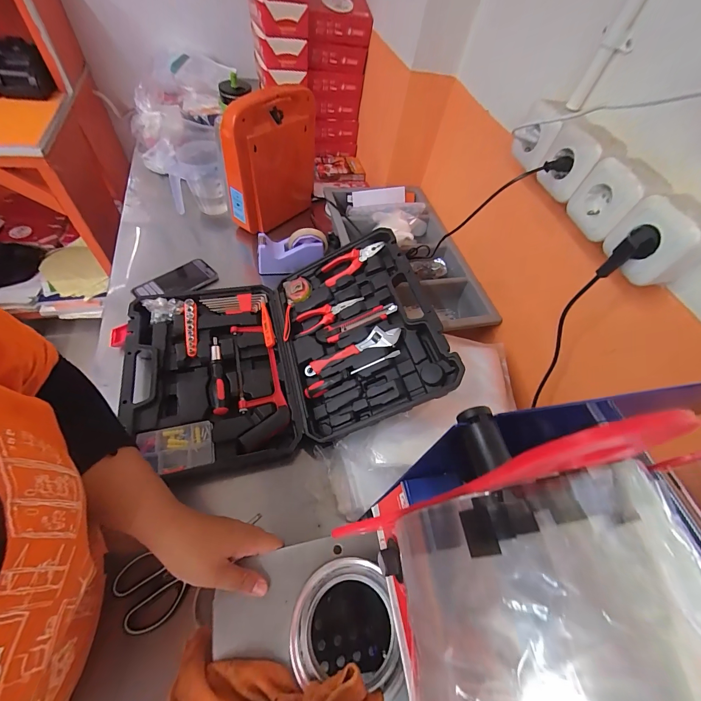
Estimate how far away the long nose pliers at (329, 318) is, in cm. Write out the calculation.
Edge pixels: (301, 331), (363, 300)
Real size parallel to the image plane ≈ 13.8 cm
Size in the image = √((363 − 301)² + (331 − 300)²) = 69 px
Focal length ≈ 330 px
Depth = focal length × real size / size in the image = 330 × 13.8 / 69 = 66.0 cm
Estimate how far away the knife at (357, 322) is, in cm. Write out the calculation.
Edge pixels: (320, 339), (396, 305)
Real size parallel to the image plane ≈ 15.7 cm
Size in the image = √((396 − 320)² + (339 − 305)²) = 83 px
Depth = focal length × real size / size in the image = 330 × 15.7 / 83 = 62.4 cm
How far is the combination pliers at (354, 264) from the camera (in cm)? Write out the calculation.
Edge pixels: (324, 280), (384, 244)
Real size parallel to the image plane ≈ 14.5 cm
Size in the image = √((384 − 324)² + (280 − 244)²) = 70 px
Depth = focal length × real size / size in the image = 330 × 14.5 / 70 = 68.4 cm
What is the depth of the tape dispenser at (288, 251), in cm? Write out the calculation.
Edge pixels: (257, 255), (327, 247)
Real size parallel to the image plane ≈ 16.6 cm
Size in the image = √((327 − 257)² + (255 − 247)²) = 70 px
Depth = focal length × real size / size in the image = 330 × 16.6 / 70 = 78.3 cm
